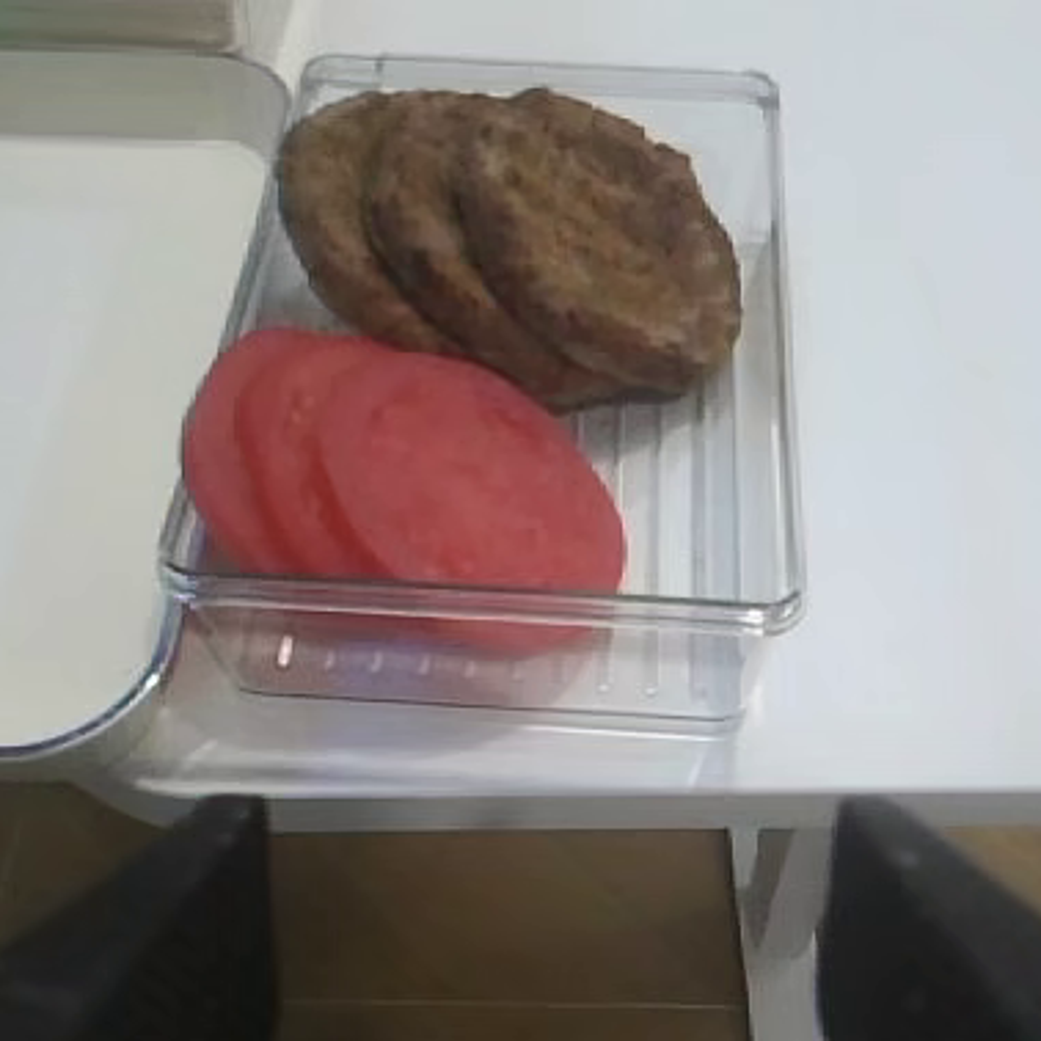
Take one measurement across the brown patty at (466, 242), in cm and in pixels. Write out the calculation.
Physical span ~ 8.1 cm
Endpoints: (409, 103), (526, 389)
Span in the image = sqrt((526 - 409)**2 + (389 - 103)**2) = 309 px
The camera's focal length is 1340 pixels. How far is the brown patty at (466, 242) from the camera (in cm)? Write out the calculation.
Distance from the camera = focal length * physical span / span in the image = 1340 * 8.1 / 309 = 35.1 cm
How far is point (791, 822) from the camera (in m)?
0.310
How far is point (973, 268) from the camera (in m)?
0.409
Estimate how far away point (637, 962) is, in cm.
113.1
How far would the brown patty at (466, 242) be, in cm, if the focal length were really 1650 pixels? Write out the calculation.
Distance from the camera = focal length * physical span / span in the image = 1650 * 8.1 / 309 = 43.3 cm
